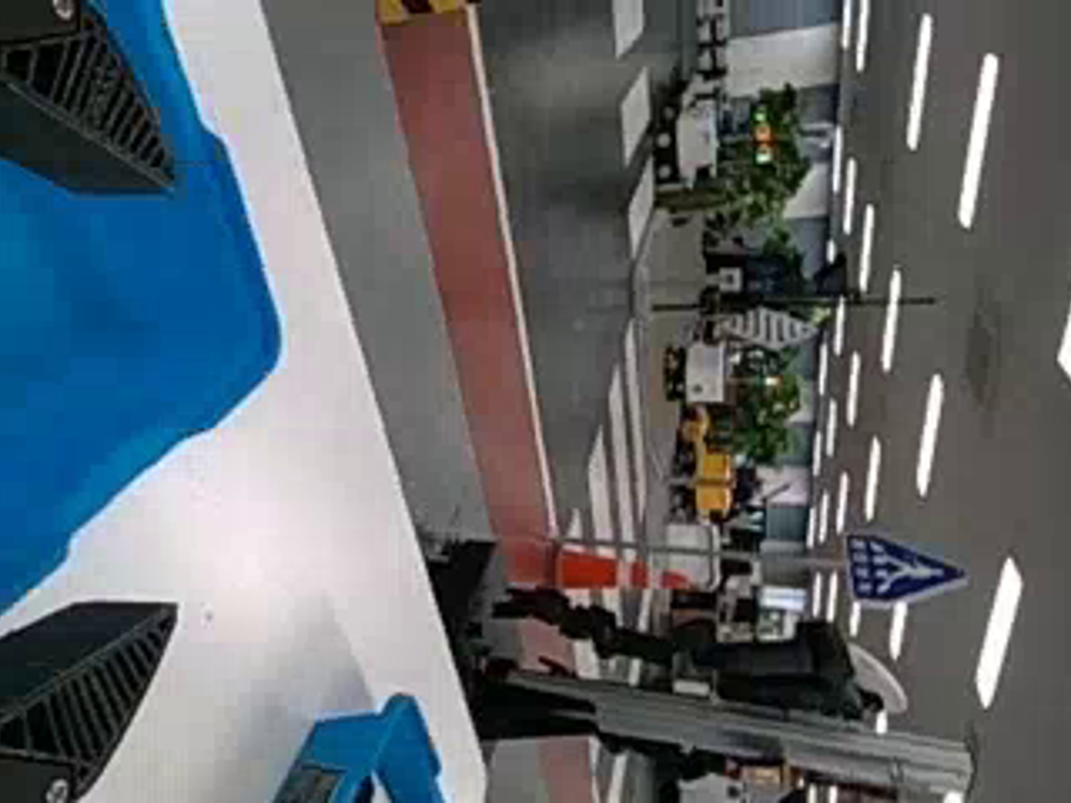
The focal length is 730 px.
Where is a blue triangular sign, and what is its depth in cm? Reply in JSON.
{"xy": [898, 577], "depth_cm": 328.6}
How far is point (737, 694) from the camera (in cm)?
186.6
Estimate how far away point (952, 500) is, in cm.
588.4
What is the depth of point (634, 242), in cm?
717.0
